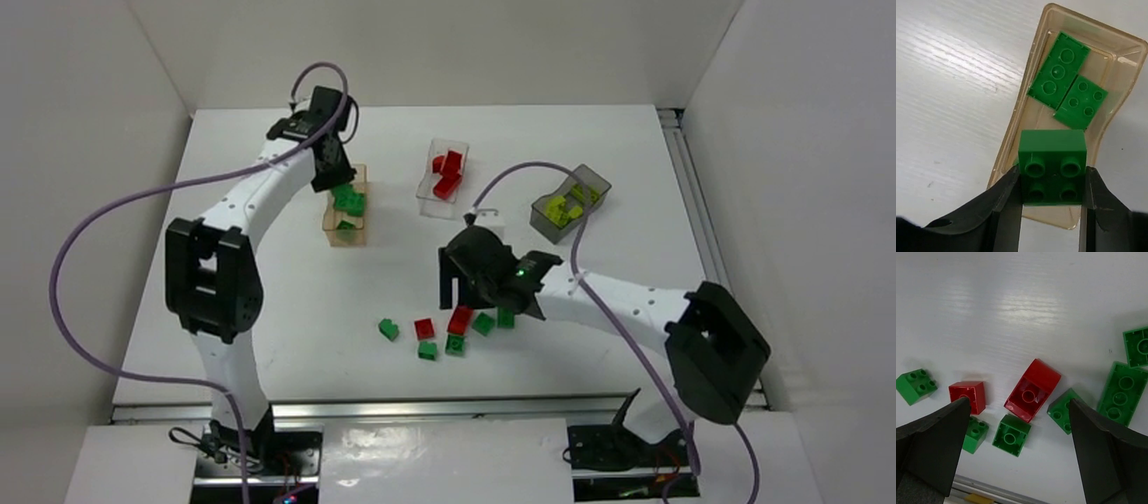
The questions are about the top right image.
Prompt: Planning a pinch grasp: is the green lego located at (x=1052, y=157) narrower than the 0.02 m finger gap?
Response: No

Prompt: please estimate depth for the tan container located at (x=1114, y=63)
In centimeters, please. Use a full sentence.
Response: From the viewpoint of this photo, the tan container located at (x=1114, y=63) is 25.5 cm away.

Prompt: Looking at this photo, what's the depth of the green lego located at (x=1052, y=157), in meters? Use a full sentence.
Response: The green lego located at (x=1052, y=157) sits 0.131 m from the camera.

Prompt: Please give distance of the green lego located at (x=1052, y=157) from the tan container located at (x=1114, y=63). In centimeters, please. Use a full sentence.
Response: In the real scene, the green lego located at (x=1052, y=157) and the tan container located at (x=1114, y=63) are separated by 16.0 cm, point to point.

